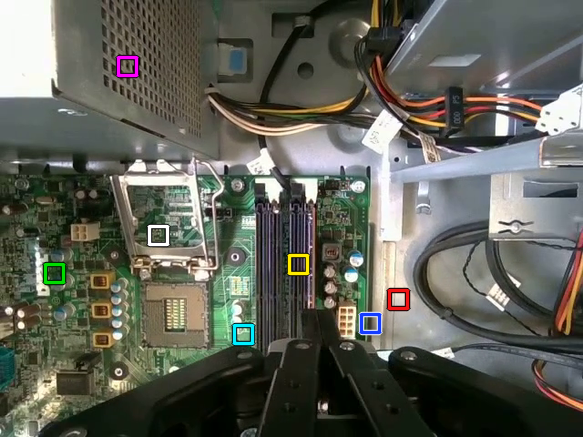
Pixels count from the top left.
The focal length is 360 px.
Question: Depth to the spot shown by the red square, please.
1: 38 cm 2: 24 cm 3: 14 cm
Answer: 2

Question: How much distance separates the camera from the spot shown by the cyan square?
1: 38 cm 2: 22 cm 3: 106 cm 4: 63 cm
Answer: 2

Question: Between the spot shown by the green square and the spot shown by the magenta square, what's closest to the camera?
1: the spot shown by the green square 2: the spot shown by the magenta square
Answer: 2

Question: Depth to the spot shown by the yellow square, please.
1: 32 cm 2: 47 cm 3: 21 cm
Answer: 3

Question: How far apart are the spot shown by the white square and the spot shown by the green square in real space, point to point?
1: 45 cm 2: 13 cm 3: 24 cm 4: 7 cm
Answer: 4

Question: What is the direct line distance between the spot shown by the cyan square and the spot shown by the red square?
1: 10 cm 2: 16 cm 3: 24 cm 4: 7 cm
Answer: 1

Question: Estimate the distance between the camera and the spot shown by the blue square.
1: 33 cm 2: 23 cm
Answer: 2

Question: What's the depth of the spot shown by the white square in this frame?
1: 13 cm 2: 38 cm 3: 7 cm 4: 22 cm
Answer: 4

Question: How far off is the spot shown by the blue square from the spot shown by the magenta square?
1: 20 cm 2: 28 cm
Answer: 1

